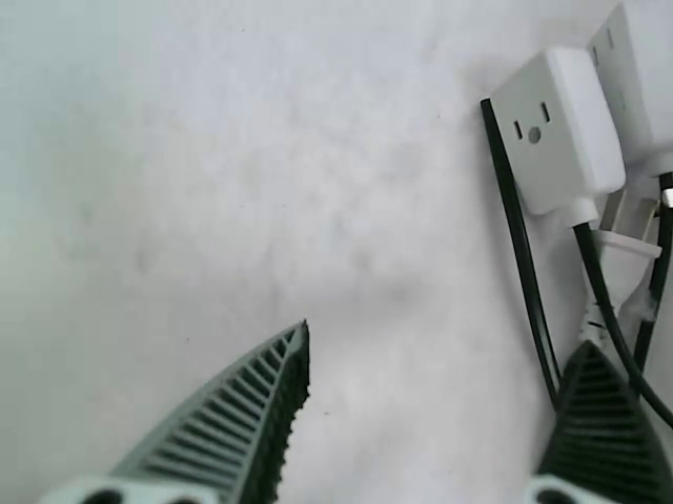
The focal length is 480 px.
Q: How far from the camera would you say the point at [384, 415] is in mm? Leave out the unit.
A: 153
Q: Between the point at [589, 34] and the white outlet socket at [555, 127], which is nearer the lens?
A: white outlet socket at [555, 127]
Q: Quick sanity check: the point at [55, 59] more than 75 millimetres out from the camera? Return a boolean.
A: True
Q: How far into the scene is the point at [408, 389], counting from the camera in mm? Leave out the unit.
A: 154
